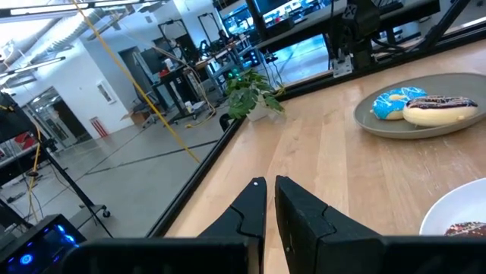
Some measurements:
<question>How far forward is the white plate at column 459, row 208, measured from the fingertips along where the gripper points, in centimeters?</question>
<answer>9.9 centimetres</answer>
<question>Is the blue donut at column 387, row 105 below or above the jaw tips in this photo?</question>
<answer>above</answer>
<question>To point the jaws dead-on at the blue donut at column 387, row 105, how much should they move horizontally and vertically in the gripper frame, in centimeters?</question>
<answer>right: 22.7 centimetres, then down: 3.1 centimetres</answer>
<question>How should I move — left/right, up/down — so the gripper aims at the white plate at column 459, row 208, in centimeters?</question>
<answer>right: 19.3 centimetres, then down: 8.4 centimetres</answer>
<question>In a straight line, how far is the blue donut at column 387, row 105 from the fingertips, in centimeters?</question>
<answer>38.3 centimetres</answer>
